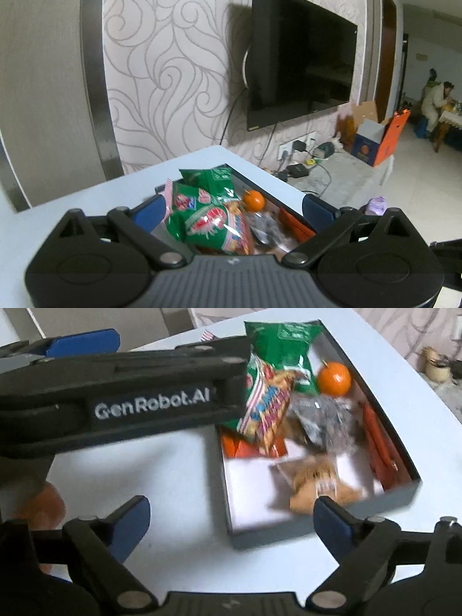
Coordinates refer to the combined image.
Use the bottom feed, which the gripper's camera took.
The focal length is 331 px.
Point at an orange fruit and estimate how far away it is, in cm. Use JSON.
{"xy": [335, 377], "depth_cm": 36.4}
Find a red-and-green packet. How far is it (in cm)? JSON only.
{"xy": [266, 404], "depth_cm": 30.5}
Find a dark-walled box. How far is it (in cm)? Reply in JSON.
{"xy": [292, 527], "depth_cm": 26.1}
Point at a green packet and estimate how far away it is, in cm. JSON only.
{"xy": [284, 349], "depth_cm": 38.2}
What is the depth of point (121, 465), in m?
0.393
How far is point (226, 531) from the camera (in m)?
0.300
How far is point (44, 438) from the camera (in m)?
0.075
